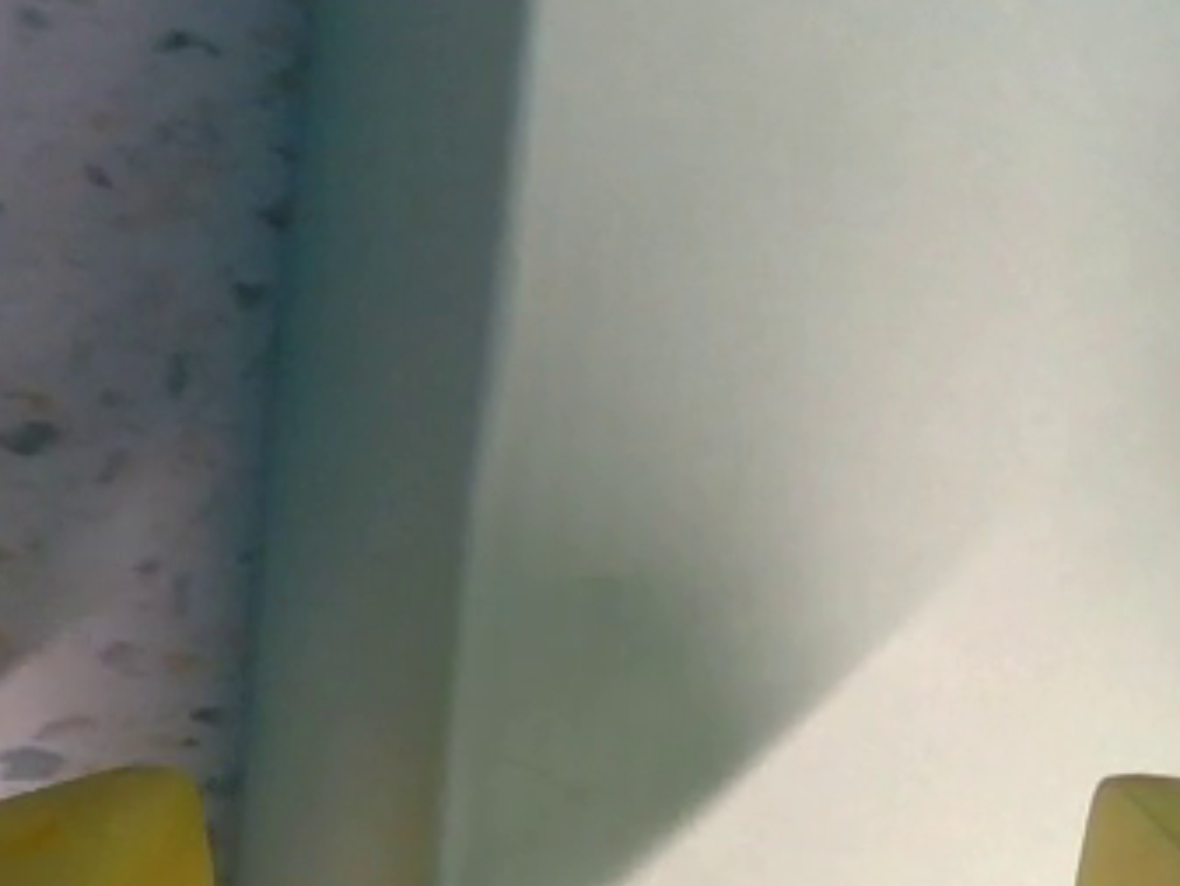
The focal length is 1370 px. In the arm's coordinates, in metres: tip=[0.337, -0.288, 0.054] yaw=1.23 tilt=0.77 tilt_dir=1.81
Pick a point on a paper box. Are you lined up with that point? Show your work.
Paper box: at (905, 309)
Spot straight below the gripper: (592, 814)
Error right in the picture ≈ 0.031 m
Error up in the picture ≈ 0.035 m
Picture right, in the arm's axes = (cos(yaw), sin(yaw)) = (cos(1.23), sin(1.23)) = (0.334, 0.942)
Picture up, in the arm's axes = (-sin(yaw), cos(yaw)) = (-0.942, 0.334)
Move = error right * picture right + error up * picture up = 0.031 * (0.334, 0.942) + 0.035 * (-0.942, 0.334) = (-0.023, 0.041) m
Goal = tip + move = (0.337, -0.288) + (-0.023, 0.041) = (0.314, -0.247) m
Distance to move = sqrt((-0.023)^2 + 0.041^2) = 0.047 m
Lined up (within 0.02 m)? 0.047 >= 0.02, so no
